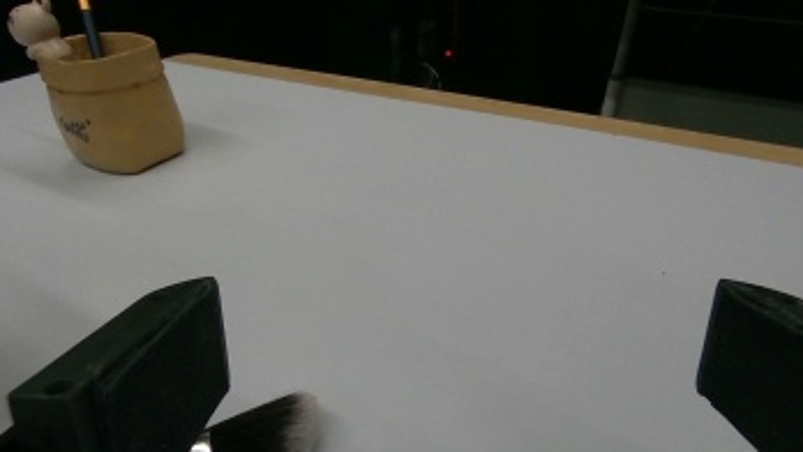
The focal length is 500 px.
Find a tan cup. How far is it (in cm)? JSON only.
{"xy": [114, 104], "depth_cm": 32.1}
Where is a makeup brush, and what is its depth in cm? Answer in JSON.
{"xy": [264, 441], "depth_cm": 16.1}
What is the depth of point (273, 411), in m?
0.17
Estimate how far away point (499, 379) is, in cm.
19.7
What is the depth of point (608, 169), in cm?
34.4
